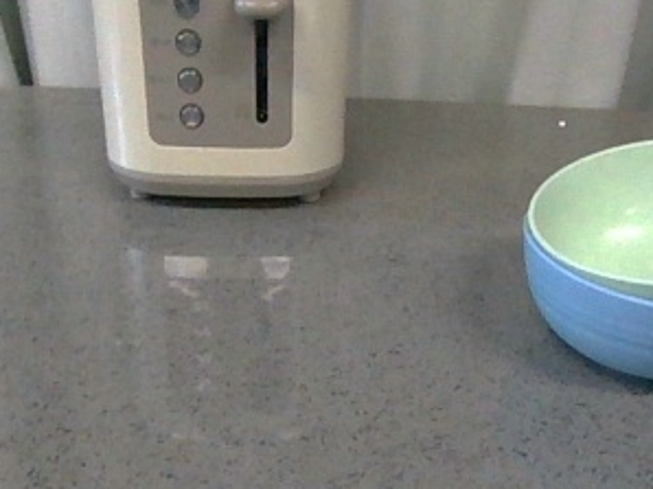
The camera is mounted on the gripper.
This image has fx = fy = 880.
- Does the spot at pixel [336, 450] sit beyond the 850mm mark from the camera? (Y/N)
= N
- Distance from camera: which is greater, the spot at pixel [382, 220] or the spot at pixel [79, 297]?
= spot at pixel [382, 220]
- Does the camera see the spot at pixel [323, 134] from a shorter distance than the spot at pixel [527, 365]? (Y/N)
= N
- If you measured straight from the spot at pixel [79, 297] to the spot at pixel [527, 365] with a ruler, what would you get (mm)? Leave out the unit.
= 228
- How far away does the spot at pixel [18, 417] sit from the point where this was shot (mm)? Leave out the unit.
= 357
